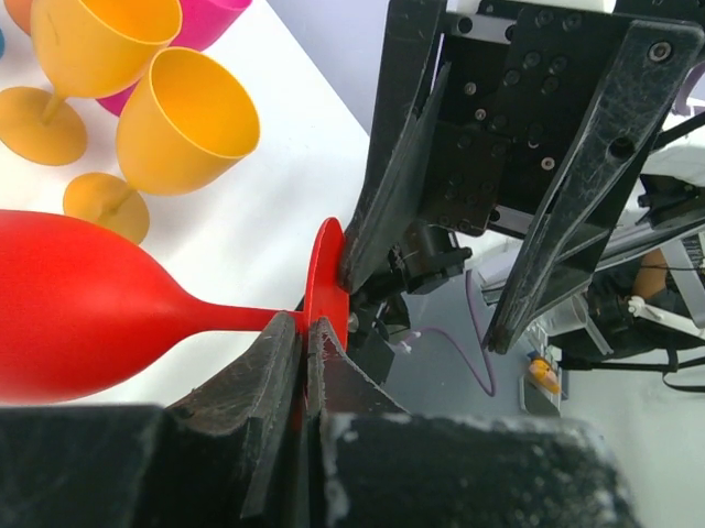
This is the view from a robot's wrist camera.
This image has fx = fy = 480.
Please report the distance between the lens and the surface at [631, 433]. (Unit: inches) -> 98.3 inches
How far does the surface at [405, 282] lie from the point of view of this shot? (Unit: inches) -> 22.1 inches
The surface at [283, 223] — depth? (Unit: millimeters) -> 572 millimeters
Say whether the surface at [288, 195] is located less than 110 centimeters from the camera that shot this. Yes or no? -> Yes
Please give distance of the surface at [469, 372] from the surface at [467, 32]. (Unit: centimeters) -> 64.9 centimeters
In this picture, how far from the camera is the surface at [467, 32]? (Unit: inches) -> 7.8 inches
